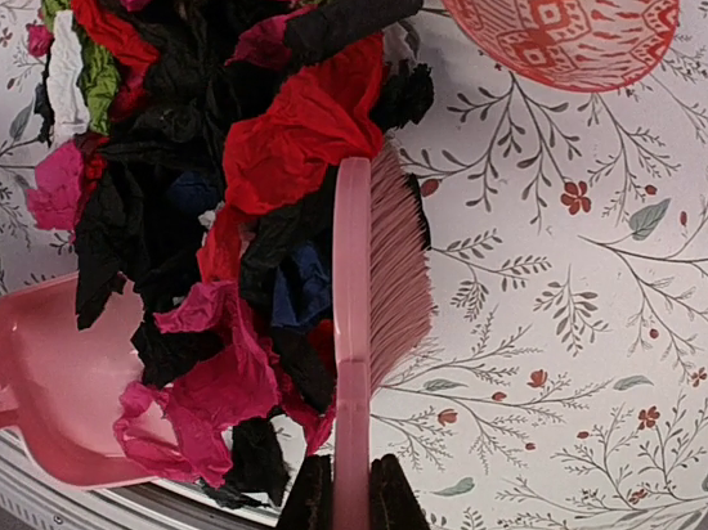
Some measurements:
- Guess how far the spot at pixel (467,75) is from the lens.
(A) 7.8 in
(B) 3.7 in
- (A)
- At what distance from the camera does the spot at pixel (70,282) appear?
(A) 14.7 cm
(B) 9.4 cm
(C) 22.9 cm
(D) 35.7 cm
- (C)
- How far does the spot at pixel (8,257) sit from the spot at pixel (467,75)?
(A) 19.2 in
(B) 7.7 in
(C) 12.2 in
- (C)
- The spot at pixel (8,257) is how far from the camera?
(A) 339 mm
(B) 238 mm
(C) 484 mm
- (B)
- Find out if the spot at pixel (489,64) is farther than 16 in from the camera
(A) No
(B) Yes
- (A)
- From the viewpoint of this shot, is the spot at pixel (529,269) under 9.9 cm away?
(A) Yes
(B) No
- (B)
